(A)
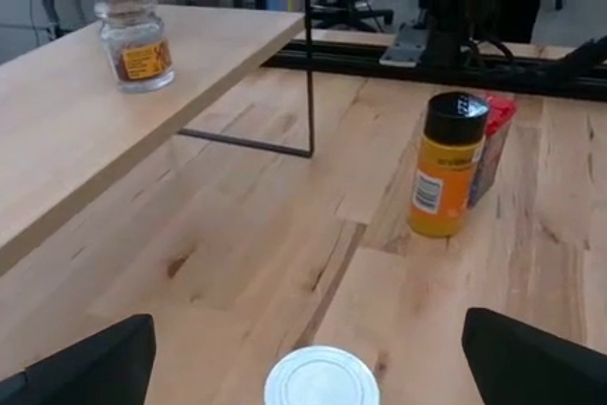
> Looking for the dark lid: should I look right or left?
right
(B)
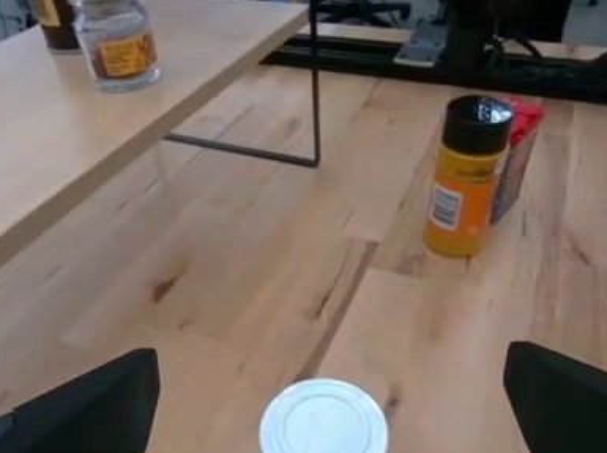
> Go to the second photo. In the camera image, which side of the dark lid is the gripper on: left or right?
left
